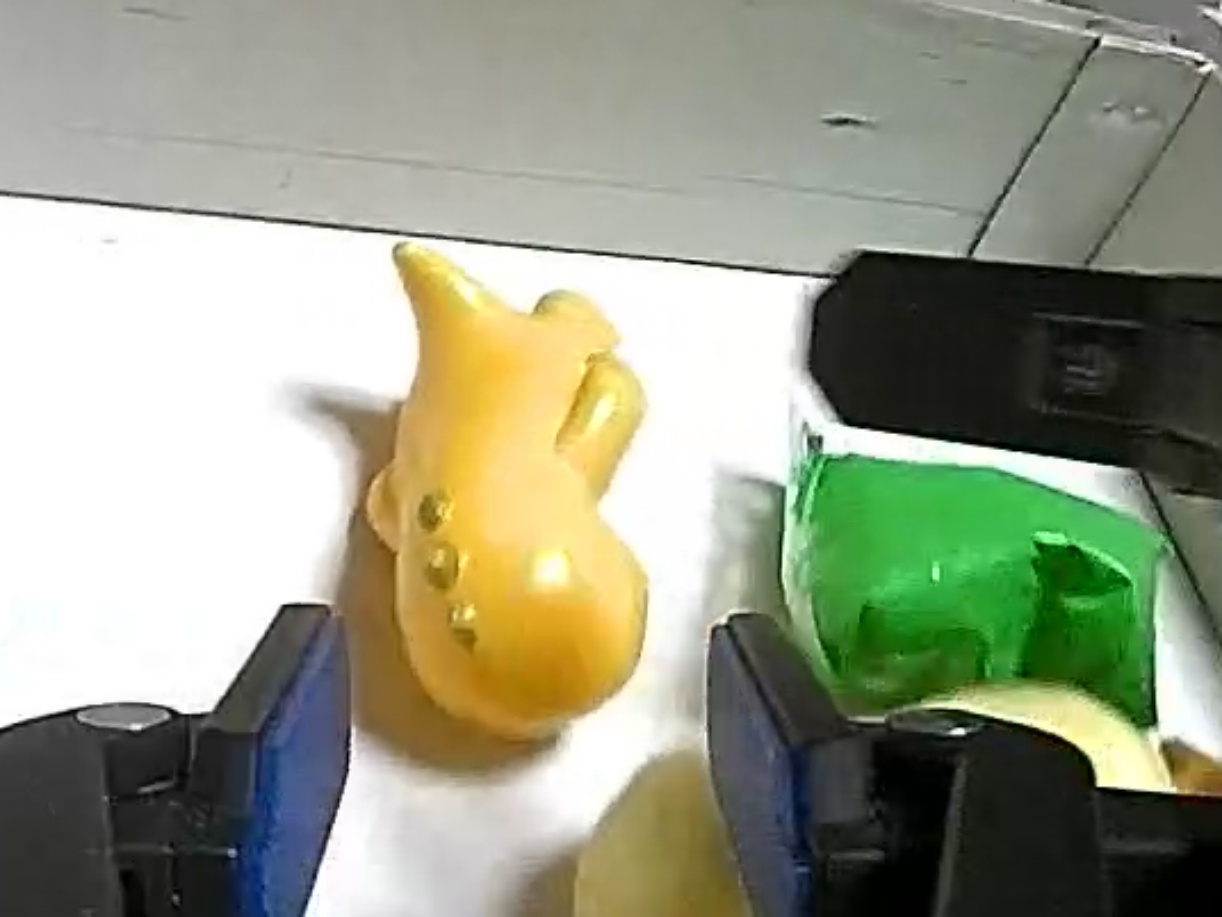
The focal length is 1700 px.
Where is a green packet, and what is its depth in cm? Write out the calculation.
Pixel: (931, 585)
Edges: (783, 575), (1152, 593)
Size in the image = sqrt((1152 - 783)^2 + (593 - 575)^2) = 369 px
True size: about 5.8 cm
Distance = focal length * true size / size in the image = 1700 * 5.8 / 369 = 26.7 cm
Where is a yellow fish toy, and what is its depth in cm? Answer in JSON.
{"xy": [514, 585], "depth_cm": 22.1}
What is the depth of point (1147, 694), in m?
0.240
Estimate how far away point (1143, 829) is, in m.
0.098
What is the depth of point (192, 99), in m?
0.290
